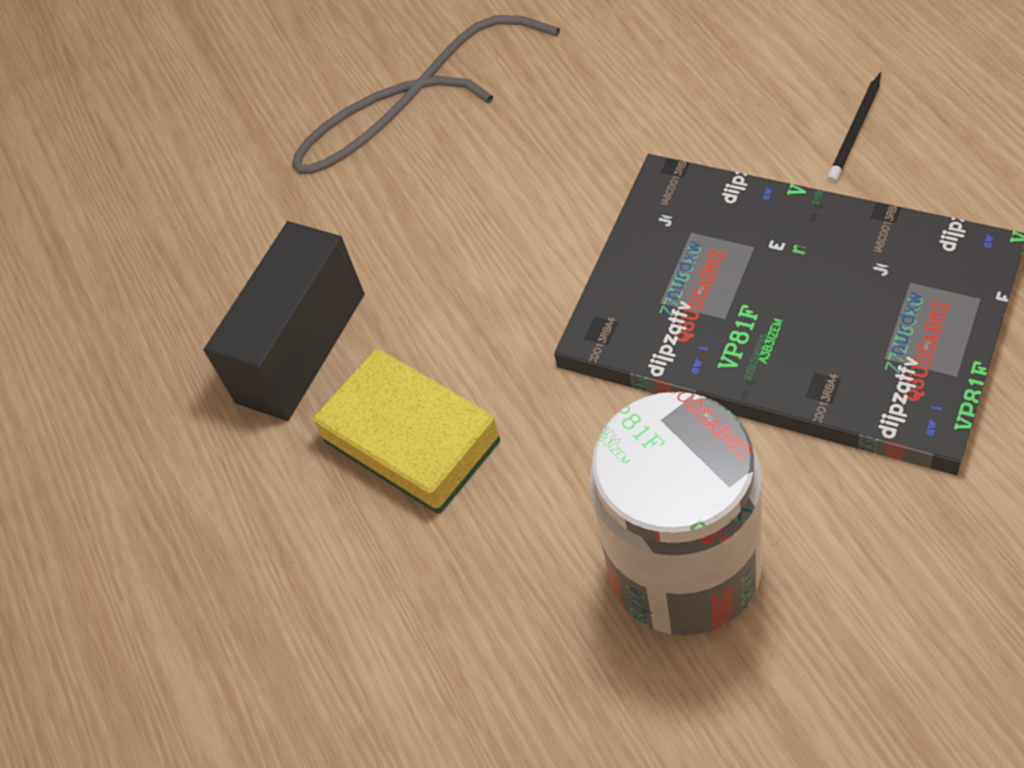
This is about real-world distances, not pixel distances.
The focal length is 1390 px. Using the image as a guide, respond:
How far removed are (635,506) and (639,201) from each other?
302 mm

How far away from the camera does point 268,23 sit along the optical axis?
1.085 m

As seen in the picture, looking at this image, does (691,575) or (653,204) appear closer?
(691,575)

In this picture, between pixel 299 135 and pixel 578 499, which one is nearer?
pixel 578 499

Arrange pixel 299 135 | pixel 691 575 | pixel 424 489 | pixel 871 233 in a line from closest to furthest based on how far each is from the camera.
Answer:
pixel 691 575
pixel 424 489
pixel 871 233
pixel 299 135

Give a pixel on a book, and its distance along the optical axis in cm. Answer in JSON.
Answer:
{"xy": [798, 308], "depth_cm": 84.7}

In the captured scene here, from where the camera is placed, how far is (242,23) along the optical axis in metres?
1.089

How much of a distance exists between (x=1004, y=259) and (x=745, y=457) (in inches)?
10.82

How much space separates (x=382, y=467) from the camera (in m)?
0.823

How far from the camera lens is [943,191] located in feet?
2.946

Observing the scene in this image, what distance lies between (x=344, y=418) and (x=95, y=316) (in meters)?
0.225

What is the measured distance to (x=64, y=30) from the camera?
1.117 meters

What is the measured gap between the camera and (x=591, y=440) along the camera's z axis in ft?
2.747

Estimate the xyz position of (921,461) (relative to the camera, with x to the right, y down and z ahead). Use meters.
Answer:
(0.233, 0.044, 0.791)

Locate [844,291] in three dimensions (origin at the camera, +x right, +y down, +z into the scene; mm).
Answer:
(203, -56, 848)

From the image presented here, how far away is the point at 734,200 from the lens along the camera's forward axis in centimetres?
89.9

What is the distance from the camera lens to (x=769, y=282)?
0.860 m

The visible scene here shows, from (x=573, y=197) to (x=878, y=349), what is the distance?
237 mm
